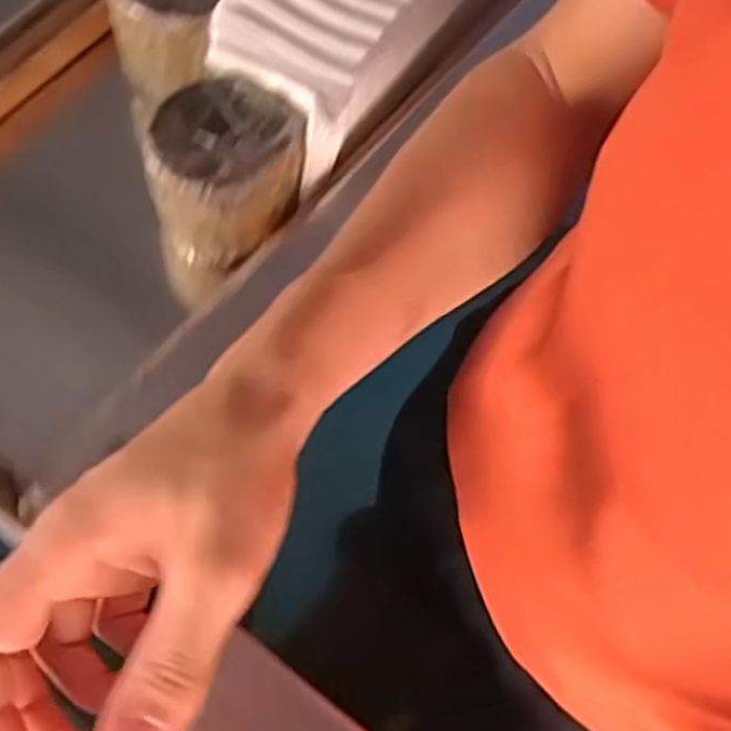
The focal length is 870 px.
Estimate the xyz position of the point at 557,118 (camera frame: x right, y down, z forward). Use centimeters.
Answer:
(7.7, -10.2, 37.4)

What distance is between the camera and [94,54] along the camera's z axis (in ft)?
1.963

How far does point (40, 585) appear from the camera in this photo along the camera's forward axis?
25.1cm

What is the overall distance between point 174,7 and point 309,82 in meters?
0.112

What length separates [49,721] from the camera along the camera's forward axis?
0.276m

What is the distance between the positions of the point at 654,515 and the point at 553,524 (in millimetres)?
89

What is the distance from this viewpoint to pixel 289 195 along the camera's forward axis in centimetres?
49.7

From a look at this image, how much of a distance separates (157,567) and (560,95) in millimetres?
253

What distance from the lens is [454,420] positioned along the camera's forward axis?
52.6 cm

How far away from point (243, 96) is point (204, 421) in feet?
0.906

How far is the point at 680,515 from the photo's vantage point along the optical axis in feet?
0.933

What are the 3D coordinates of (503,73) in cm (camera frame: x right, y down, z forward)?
(5.7, -12.6, 38.8)

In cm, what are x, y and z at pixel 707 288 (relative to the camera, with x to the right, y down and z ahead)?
(9.6, -2.2, 26.7)

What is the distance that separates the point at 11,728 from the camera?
0.816 ft

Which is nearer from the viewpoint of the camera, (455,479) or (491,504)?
(491,504)

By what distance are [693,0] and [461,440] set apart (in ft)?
0.902

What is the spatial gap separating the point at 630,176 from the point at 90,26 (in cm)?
43.2

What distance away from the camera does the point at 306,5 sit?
1.634ft

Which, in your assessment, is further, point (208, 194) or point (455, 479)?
point (455, 479)

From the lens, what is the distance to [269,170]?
470 mm
